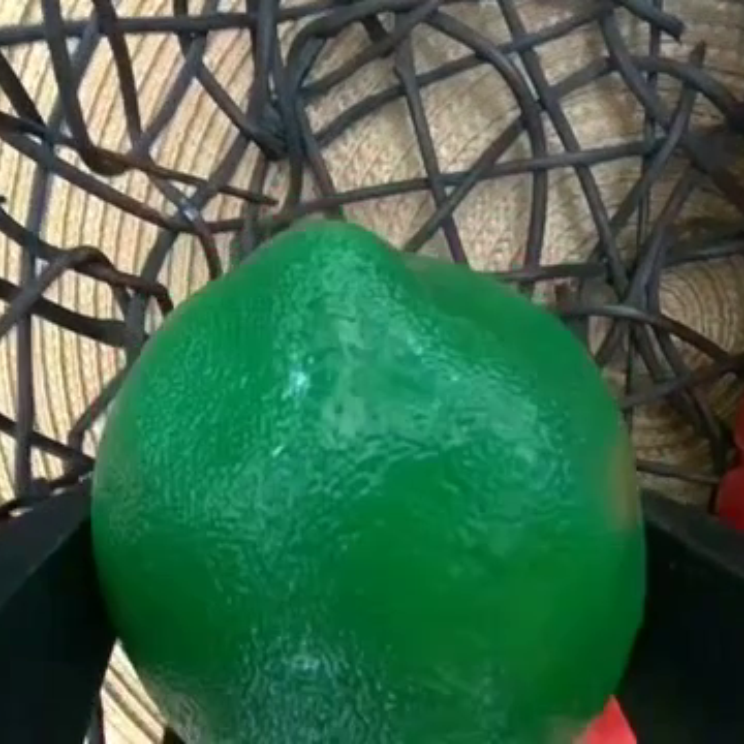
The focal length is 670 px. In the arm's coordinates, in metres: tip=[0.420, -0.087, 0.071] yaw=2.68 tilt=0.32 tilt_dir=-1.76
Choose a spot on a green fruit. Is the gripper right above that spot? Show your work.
Green fruit: pixel (366, 486)
Where the gripper would land: (340, 489)
Offset right in the image ≈ 0.002 m
Offset up in the image ≈ 0.009 m
Image right, in the arm's axes = (cos(yaw), sin(yaw)) = (cos(2.68), sin(2.68)) = (-0.895, 0.445)
Image up, in the arm's axes = (-sin(yaw), cos(yaw)) = (-0.445, -0.895)
Move = offset right × image right + offset up × image up = 0.002 × (-0.895, 0.445) + 0.009 × (-0.445, -0.895) = (-0.006, -0.007) m
New position = tip + move = (0.420, -0.087) + (-0.006, -0.007) = (0.414, -0.094) m
Distance to move = √((-0.006)² + (-0.007)²) = 0.009 m
Lined up (within 0.02 m)? 0.009 < 0.02, so yes
